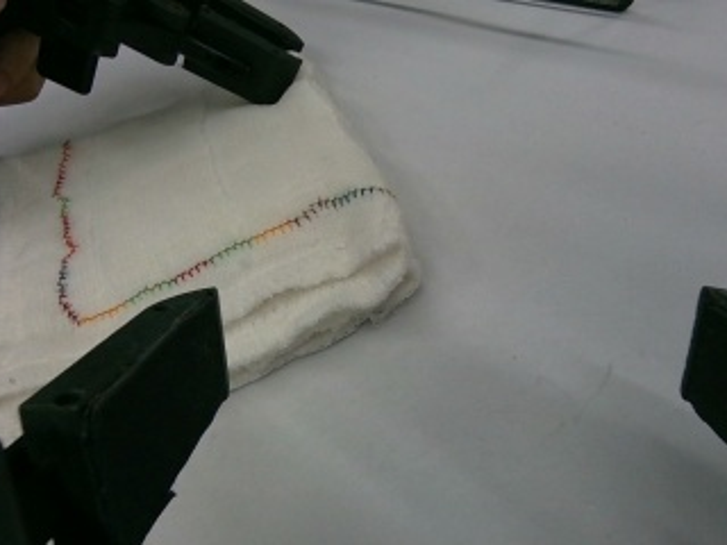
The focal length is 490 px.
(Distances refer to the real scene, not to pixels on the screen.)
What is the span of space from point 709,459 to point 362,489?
0.265 feet

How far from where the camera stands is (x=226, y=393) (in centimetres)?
8.9

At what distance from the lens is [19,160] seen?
0.242 metres

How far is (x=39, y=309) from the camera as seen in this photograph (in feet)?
0.609

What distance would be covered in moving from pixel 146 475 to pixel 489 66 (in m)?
0.191

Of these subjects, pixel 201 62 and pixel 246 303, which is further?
pixel 201 62

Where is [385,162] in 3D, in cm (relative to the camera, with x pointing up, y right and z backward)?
(4.1, 0.9, -18.6)

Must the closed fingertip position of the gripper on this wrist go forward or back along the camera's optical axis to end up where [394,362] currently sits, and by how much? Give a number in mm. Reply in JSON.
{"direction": "forward", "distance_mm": 28}

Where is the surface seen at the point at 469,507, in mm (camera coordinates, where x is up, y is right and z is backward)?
(-55, 25, -113)

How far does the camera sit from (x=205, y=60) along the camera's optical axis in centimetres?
19.1

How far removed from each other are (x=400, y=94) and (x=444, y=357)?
0.398 feet

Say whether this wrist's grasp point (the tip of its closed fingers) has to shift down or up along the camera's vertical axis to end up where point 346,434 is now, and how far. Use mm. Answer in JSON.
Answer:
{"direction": "down", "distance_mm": 35}

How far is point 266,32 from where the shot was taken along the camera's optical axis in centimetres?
21.0

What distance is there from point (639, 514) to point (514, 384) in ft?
0.129

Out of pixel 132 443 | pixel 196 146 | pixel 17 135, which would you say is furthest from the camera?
pixel 17 135

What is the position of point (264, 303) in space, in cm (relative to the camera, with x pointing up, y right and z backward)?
(-0.9, -2.9, -15.0)

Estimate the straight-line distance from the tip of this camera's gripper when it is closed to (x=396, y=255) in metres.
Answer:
0.036

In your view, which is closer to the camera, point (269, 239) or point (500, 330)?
point (500, 330)

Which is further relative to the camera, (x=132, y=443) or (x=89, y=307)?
(x=89, y=307)

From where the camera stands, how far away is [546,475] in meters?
0.111

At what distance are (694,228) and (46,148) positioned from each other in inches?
10.59

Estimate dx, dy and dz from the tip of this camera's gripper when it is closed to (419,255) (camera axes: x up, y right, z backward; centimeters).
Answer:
(1.4, -0.1, -4.6)

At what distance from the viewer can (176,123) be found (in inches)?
8.60

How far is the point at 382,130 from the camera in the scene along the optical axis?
0.643 ft

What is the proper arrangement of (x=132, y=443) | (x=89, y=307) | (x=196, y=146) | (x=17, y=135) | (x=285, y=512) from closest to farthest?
(x=132, y=443)
(x=285, y=512)
(x=89, y=307)
(x=196, y=146)
(x=17, y=135)

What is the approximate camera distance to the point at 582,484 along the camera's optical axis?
10.8 centimetres

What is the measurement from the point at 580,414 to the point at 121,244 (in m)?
0.165
